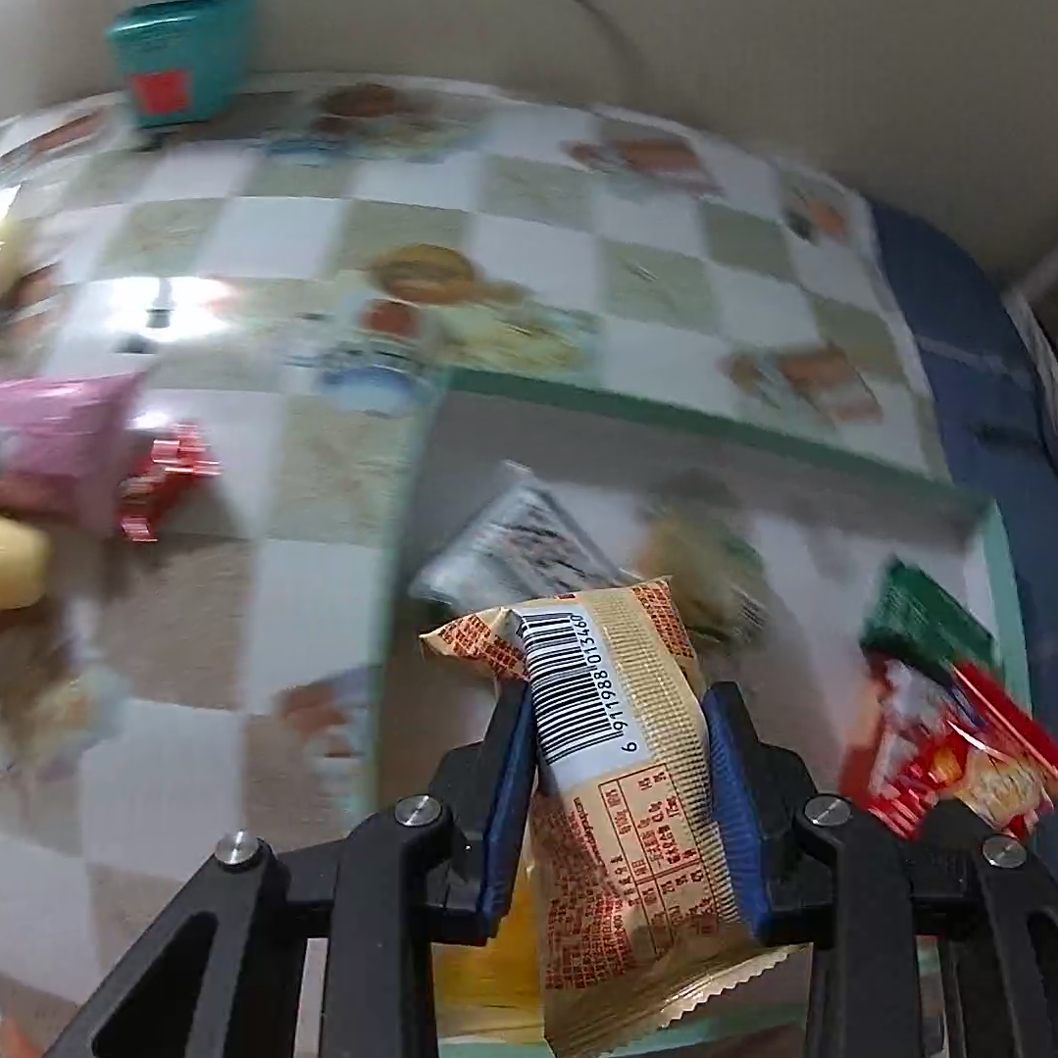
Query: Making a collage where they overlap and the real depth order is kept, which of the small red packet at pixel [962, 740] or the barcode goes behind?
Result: the small red packet
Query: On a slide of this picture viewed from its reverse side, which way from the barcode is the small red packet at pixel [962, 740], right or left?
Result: left
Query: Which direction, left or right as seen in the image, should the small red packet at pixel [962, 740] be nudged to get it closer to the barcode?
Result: left
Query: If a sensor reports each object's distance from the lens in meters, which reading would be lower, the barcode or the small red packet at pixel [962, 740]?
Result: the barcode
